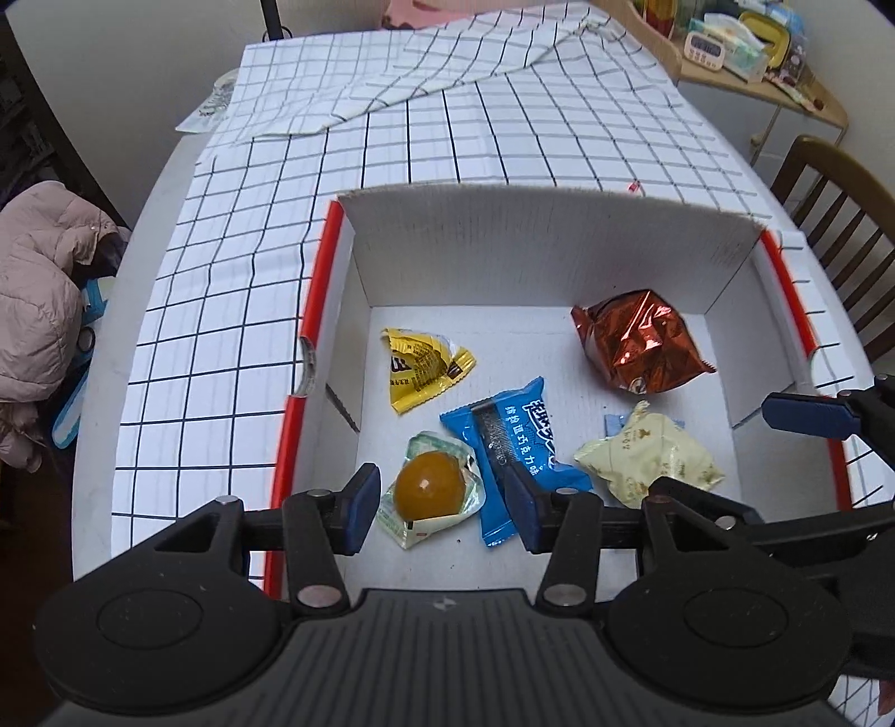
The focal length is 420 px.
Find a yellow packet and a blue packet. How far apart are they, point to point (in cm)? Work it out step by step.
Yellow packet: at (427, 364), depth ≈ 26.1 cm
Blue packet: at (508, 425), depth ≈ 23.8 cm
Offset in the image plane ≈ 5.9 cm
Depth offset = 26.1 − 23.8 = 2.3 cm
Distance = √(offset in the image plane² + depth offset²) = √(5.9² + 2.3²) = 6.3 cm
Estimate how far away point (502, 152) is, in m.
0.399
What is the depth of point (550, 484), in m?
0.219
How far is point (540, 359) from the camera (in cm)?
29.0
